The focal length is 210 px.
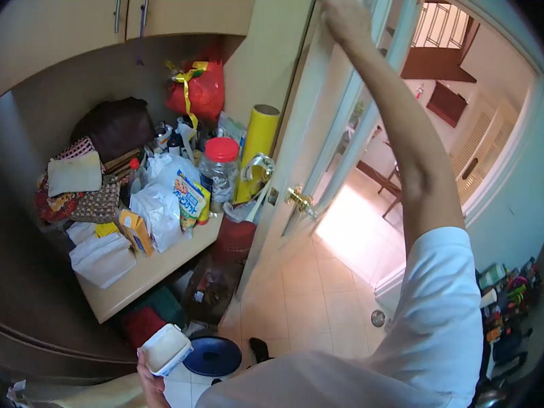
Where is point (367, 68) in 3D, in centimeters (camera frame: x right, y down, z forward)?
(13.5, -18.5, 22.3)

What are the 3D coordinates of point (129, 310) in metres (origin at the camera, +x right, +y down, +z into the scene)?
(-0.591, 0.451, 0.642)

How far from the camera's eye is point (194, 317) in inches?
43.40

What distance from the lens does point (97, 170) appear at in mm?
496

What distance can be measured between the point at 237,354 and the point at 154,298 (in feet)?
1.748

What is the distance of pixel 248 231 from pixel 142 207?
0.360 meters

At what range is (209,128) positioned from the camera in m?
0.820

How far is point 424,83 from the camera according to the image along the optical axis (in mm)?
1666

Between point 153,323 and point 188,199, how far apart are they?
590 millimetres

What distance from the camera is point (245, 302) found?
1.296 metres

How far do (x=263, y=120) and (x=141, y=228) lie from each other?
468mm

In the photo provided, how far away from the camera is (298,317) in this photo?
4.400ft

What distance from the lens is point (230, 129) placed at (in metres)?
0.728

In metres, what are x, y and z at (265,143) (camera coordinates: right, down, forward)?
(-0.020, -0.188, 0.638)

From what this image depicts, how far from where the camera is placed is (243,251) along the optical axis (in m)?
0.811

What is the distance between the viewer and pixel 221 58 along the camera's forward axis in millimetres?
584

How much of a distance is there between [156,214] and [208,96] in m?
0.418
